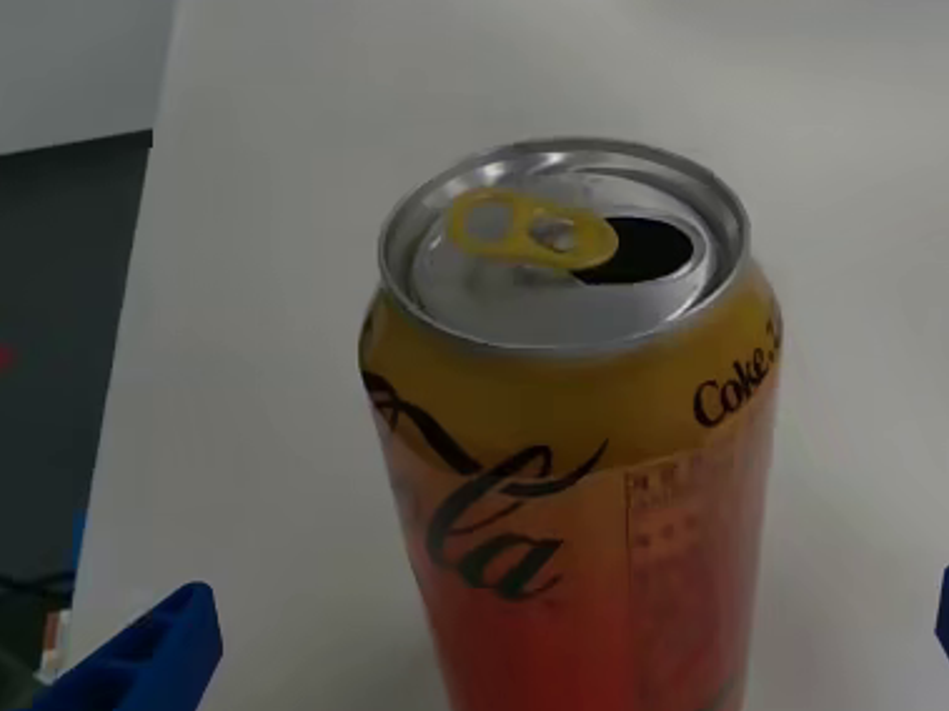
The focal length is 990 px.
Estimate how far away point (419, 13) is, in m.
0.54
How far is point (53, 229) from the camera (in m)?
1.98
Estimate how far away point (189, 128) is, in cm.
44.6
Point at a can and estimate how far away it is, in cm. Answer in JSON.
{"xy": [574, 404], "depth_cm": 13.0}
